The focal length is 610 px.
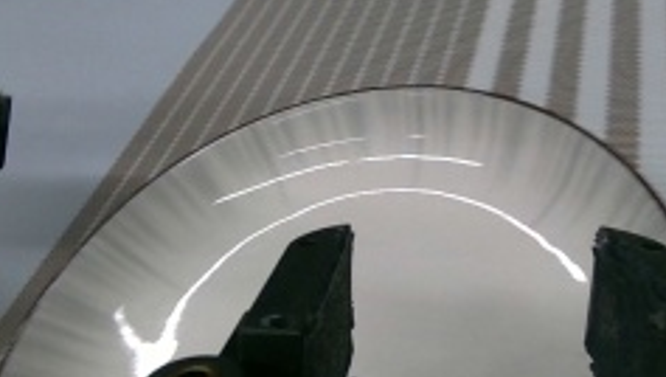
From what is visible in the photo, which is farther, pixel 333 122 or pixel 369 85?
pixel 369 85

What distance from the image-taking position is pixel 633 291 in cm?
8.1

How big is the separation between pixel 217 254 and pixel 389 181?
0.206 ft

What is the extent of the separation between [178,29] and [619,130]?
25.1 centimetres

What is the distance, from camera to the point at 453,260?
189 mm

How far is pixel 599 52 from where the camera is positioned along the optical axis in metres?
0.24

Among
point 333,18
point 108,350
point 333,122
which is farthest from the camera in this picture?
point 333,18

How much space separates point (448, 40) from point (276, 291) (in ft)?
0.72

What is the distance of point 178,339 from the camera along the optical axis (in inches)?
7.65

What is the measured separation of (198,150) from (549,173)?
0.383ft

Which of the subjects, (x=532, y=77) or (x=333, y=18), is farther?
(x=333, y=18)

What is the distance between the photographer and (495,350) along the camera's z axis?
16.4 centimetres

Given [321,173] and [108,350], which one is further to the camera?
[321,173]

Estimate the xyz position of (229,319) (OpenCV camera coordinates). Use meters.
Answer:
(-0.032, 0.041, 0.196)

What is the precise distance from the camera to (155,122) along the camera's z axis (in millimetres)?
301

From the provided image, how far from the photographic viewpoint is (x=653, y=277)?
78 mm

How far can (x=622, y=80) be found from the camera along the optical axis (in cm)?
22.4

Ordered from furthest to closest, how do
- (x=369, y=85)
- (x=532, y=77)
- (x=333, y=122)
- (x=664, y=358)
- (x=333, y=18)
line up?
(x=333, y=18), (x=369, y=85), (x=532, y=77), (x=333, y=122), (x=664, y=358)

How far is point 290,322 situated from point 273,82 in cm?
23.1

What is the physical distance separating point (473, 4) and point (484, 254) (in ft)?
0.50

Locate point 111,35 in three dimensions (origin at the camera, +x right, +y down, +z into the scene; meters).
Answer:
(-0.128, -0.089, 0.383)

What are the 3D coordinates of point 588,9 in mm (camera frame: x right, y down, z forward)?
(112, -79, 261)

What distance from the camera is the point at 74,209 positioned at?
0.27 m
